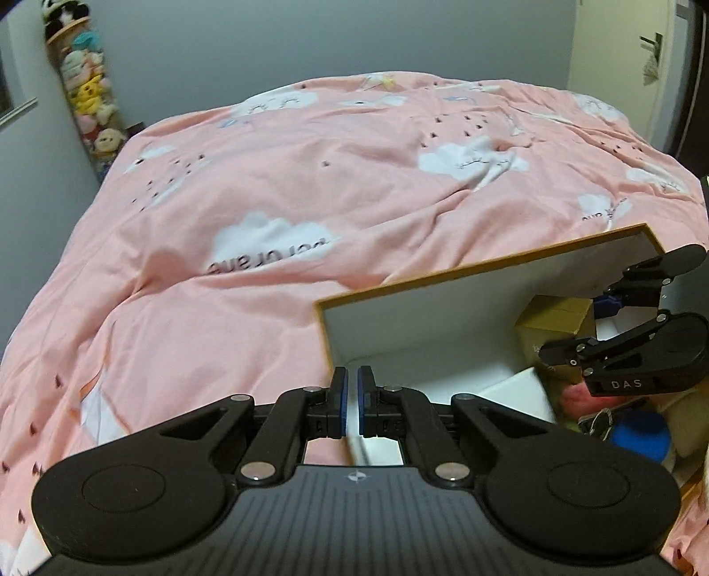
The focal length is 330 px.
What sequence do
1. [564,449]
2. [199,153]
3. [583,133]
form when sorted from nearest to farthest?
[564,449] < [199,153] < [583,133]

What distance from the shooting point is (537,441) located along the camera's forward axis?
0.211ft

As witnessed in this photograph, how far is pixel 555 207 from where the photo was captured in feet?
1.383

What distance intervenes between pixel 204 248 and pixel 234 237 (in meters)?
0.037

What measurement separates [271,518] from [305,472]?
1.5cm

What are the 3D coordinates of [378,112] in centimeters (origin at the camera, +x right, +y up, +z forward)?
(4.6, 38.5, 61.8)

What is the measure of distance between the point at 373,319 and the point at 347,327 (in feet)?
0.062

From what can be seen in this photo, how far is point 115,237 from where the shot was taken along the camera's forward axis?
13.21 inches

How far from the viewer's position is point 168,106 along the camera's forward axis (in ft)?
4.719

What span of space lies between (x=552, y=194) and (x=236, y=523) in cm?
57.2

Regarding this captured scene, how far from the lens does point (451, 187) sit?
1.427 ft

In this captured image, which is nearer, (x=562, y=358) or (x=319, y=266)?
(x=562, y=358)

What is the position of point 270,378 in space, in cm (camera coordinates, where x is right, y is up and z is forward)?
(-6.8, -6.5, 25.2)

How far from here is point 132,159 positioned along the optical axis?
2.183 feet

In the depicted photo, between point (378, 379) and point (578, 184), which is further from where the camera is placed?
point (578, 184)

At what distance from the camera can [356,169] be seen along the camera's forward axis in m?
0.416

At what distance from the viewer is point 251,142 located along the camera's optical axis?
0.445 metres

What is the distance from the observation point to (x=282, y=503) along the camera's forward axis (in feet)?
0.168

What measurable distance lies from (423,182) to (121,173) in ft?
2.370

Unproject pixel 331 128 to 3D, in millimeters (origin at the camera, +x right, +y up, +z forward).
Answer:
(-41, 273, 488)

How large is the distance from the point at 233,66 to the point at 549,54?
214.7 centimetres

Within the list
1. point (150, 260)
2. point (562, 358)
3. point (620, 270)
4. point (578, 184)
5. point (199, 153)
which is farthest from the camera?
point (199, 153)

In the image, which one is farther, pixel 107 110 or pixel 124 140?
pixel 124 140
